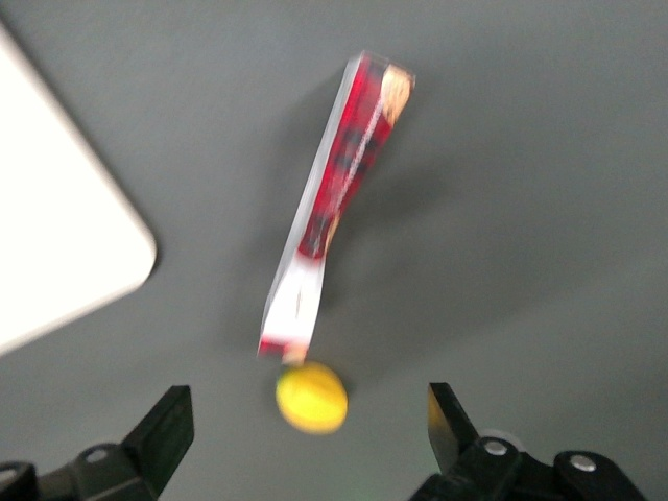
Question: For the spot at pixel (336,255) and the spot at pixel (635,365), which is farther from the camera?
Answer: The spot at pixel (635,365) is deeper.

Question: Do you think the spot at pixel (539,82) or the spot at pixel (471,485) is closer to the camera?
Answer: The spot at pixel (471,485) is closer.

Question: What's the camera-distance offset of the spot at pixel (493,362) beyond the spot at pixel (565,81)?
Answer: Looks like 11.8 cm.

